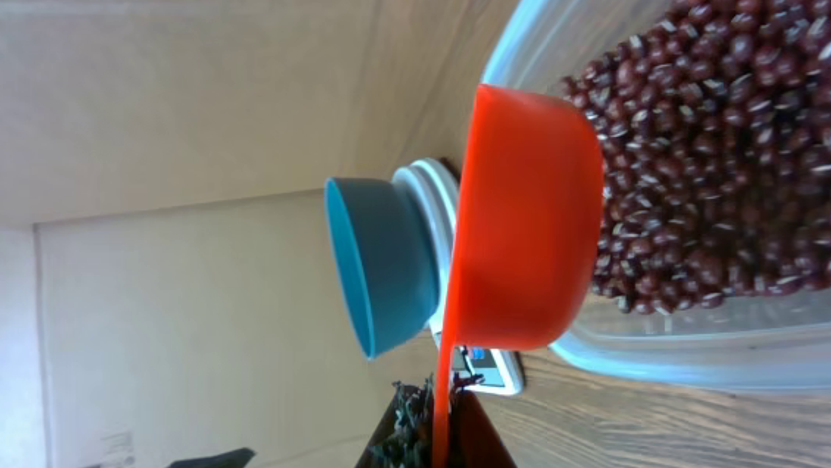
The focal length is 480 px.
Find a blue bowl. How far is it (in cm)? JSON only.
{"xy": [380, 234], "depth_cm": 36.6}
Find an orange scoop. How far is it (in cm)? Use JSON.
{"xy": [530, 211], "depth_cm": 9.3}
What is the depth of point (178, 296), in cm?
105.8
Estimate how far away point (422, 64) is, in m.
0.452
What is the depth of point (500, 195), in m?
0.093
